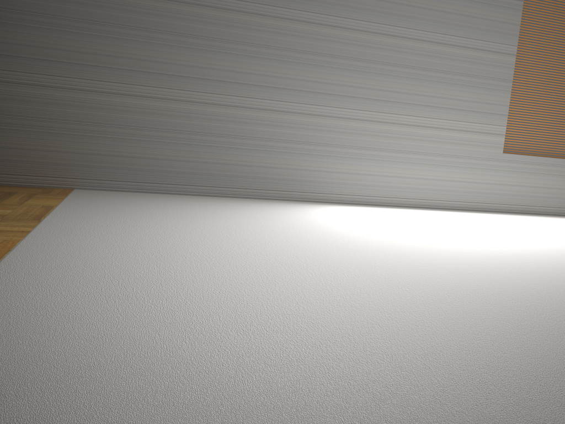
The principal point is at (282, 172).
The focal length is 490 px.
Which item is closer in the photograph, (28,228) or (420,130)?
(28,228)

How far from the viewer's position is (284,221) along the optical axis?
3.74 meters

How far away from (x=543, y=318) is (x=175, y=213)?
8.18 ft

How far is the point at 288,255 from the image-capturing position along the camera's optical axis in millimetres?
2760

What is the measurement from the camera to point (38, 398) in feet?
3.91

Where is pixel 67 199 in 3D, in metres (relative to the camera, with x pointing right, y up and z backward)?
(-1.68, -0.20, -3.81)

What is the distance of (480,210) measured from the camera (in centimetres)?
541

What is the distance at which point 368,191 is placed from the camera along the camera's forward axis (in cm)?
503

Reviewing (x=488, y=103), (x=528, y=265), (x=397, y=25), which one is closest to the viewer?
(x=528, y=265)

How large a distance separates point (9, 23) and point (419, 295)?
3.83 m

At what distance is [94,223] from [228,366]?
76.4 inches

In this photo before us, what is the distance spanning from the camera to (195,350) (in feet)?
4.97

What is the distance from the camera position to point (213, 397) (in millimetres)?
1268

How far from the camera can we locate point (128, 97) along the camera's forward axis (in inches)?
170

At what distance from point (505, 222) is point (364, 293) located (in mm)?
3165

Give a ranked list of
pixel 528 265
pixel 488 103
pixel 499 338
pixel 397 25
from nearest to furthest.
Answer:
1. pixel 499 338
2. pixel 528 265
3. pixel 397 25
4. pixel 488 103

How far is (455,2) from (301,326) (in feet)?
14.3

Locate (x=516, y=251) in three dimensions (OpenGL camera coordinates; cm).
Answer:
(166, -56, -346)

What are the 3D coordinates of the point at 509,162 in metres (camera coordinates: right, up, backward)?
(2.53, 0.12, -5.44)

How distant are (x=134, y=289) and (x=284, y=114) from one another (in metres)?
2.98

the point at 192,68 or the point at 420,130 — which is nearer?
the point at 192,68

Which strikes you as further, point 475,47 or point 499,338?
point 475,47

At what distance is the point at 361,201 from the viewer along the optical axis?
16.5 ft
